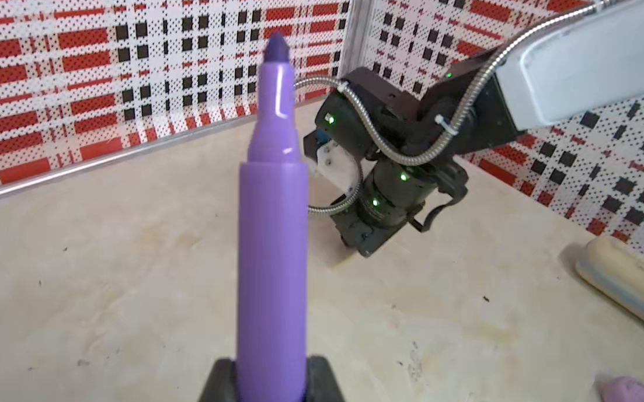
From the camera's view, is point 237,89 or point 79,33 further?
point 237,89

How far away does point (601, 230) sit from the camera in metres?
0.705

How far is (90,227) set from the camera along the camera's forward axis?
0.469m

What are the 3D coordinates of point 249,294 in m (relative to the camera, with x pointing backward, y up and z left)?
(-0.073, -0.016, 0.014)

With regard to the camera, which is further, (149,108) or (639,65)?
(149,108)

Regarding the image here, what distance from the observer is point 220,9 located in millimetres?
626

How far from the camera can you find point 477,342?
467 mm

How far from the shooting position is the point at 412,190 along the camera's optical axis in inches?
14.26

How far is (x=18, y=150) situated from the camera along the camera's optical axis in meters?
0.517

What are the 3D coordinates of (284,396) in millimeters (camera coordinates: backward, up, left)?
(-74, -32, 7)

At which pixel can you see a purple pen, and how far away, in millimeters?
(271, 236), 72 millimeters

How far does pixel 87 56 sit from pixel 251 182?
58.3cm

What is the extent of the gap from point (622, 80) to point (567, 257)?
39.5cm

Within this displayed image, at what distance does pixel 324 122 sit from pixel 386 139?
0.060 m

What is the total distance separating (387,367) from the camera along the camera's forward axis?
0.422 m

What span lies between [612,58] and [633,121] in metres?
0.446

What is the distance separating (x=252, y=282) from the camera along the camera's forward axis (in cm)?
7.3

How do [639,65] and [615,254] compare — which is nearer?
[639,65]
